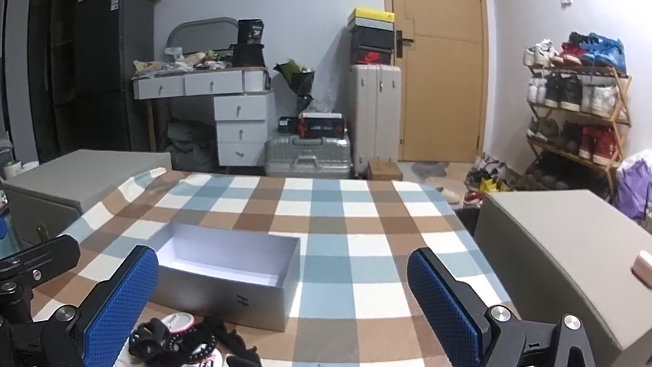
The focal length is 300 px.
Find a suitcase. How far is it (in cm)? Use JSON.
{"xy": [324, 157], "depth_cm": 159.8}
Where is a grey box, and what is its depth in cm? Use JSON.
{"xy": [198, 277], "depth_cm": 27.4}
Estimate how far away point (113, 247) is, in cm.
41.4
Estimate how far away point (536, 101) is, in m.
1.128
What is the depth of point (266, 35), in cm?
210.8
